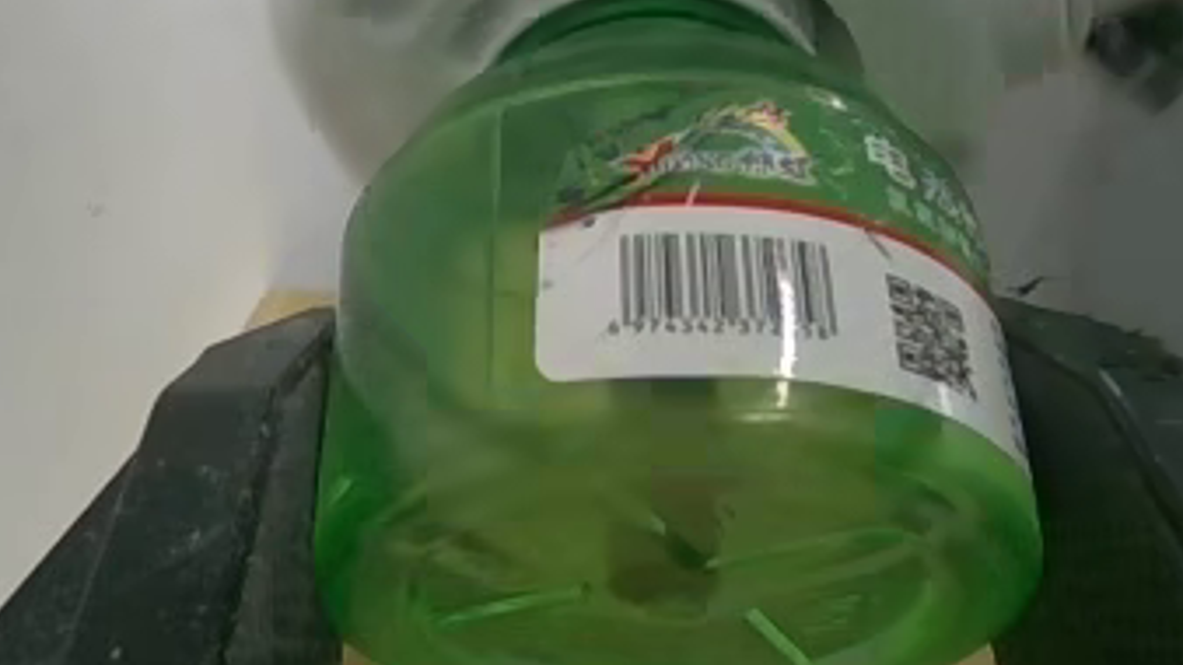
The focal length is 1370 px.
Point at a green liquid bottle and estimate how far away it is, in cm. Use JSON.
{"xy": [673, 453], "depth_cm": 6.7}
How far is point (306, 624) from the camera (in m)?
0.074
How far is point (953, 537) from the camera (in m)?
0.072
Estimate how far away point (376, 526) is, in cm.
7.2
